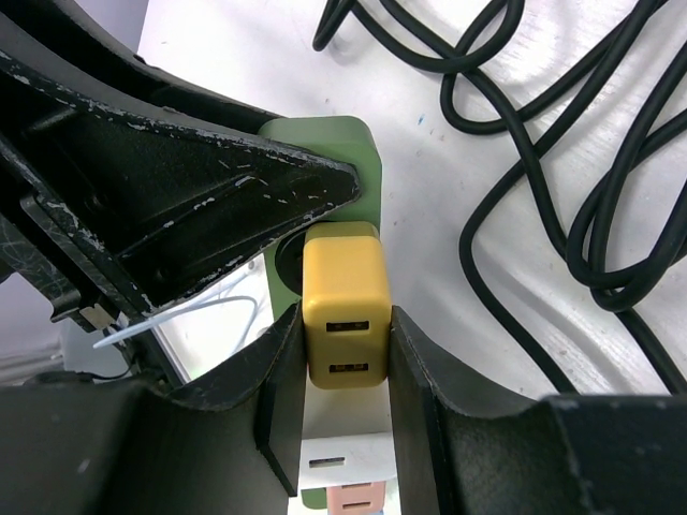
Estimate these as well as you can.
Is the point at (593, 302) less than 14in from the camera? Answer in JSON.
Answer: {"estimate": true}
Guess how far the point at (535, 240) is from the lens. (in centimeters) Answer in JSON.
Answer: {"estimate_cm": 21.3}
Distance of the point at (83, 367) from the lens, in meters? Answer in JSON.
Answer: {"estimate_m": 0.625}
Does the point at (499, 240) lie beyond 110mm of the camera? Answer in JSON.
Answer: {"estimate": true}
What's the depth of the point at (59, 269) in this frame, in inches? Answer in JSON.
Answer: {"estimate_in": 4.8}
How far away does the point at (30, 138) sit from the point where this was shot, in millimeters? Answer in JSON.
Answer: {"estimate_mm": 106}
